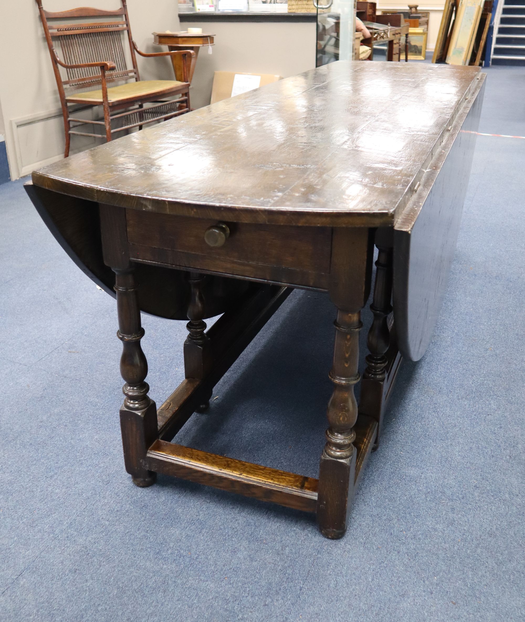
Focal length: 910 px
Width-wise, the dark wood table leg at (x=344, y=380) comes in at 0.2 feet.
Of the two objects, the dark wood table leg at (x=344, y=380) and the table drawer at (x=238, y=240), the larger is the dark wood table leg.
